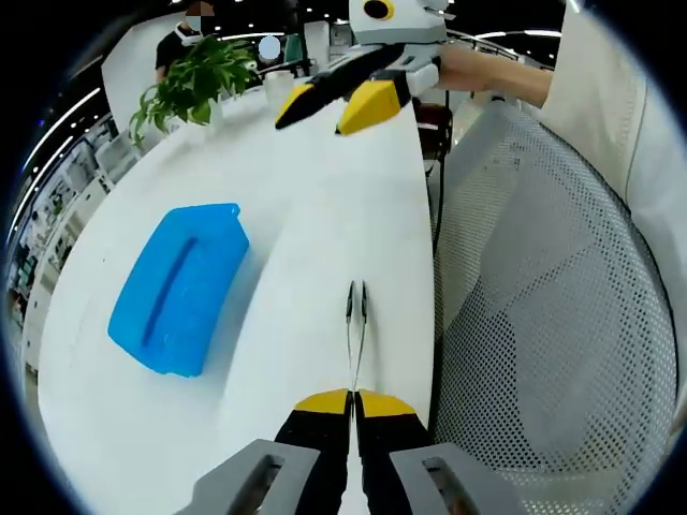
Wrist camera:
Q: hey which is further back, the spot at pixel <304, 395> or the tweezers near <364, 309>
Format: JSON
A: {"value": "tweezers near <364, 309>"}
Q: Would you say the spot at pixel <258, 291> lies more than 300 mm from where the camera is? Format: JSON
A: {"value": false}
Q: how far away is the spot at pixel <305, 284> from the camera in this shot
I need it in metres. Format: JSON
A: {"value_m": 0.202}
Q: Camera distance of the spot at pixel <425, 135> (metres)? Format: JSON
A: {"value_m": 0.857}
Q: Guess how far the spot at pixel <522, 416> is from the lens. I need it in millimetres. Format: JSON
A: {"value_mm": 127}
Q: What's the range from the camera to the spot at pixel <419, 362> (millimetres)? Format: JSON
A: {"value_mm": 164}
